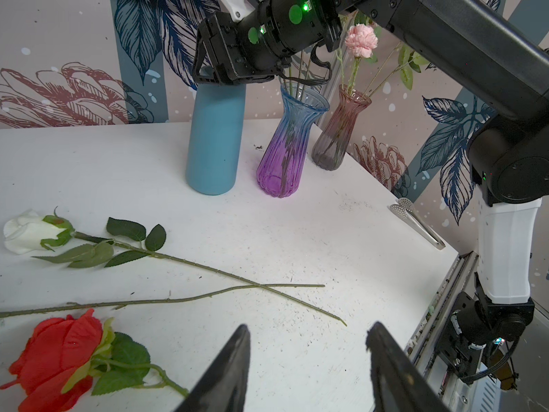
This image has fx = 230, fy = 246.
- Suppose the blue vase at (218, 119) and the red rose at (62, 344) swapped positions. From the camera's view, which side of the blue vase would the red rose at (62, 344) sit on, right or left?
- right
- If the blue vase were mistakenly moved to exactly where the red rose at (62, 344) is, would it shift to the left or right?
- left
